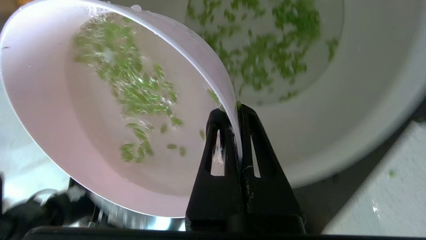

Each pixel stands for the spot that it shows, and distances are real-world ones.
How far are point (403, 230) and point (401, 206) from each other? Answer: 4.0 cm.
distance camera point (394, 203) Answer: 30.1 cm.
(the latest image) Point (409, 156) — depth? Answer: 27.7 cm.
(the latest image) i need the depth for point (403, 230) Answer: 30.7 cm.
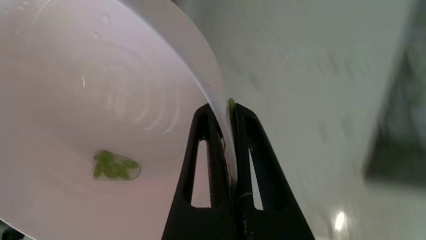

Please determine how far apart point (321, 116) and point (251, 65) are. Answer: 11.1 cm.
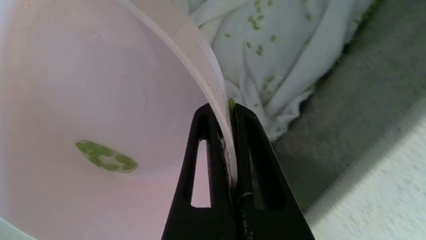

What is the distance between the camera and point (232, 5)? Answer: 42.6 cm.
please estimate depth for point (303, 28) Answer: 41.0 cm.
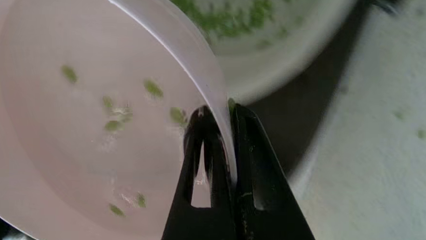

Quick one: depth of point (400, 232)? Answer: 36.7 cm.
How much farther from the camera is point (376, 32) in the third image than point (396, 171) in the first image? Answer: 10.2 cm.
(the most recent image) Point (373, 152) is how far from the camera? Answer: 35.5 cm.
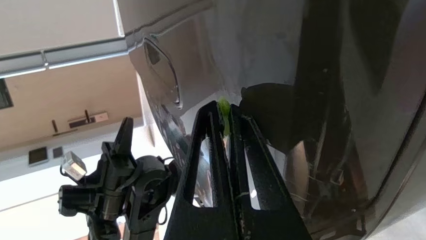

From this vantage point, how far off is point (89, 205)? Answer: 59.9 cm.
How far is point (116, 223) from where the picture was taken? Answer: 63.6 cm.
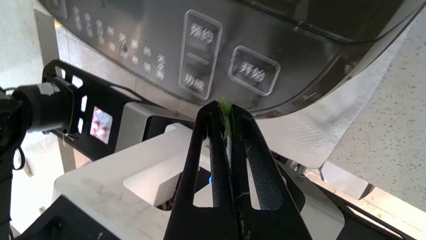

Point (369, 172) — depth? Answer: 35.0 cm.
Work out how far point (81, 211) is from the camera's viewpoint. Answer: 25.0 cm.
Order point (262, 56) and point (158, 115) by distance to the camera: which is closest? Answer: Point (262, 56).
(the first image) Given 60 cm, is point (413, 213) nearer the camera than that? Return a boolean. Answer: True
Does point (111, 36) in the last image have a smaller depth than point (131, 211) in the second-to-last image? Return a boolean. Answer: True
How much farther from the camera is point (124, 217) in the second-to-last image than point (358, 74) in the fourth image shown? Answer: 29.9 cm.
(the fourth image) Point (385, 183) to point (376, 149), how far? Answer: 4.1 cm.
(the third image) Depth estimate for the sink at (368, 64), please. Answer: 40.3 cm.
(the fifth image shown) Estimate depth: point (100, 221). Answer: 61.5 cm.
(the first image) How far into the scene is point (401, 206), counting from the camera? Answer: 29.9 cm.
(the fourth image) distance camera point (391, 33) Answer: 32.1 cm.
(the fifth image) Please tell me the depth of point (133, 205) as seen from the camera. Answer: 61.0 cm.
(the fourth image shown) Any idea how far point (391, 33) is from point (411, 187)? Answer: 16.9 cm.
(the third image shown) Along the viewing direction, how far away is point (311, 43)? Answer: 41.0 cm.
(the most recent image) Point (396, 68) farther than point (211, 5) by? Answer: 15.5 cm.
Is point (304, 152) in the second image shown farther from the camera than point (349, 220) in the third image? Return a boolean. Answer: True
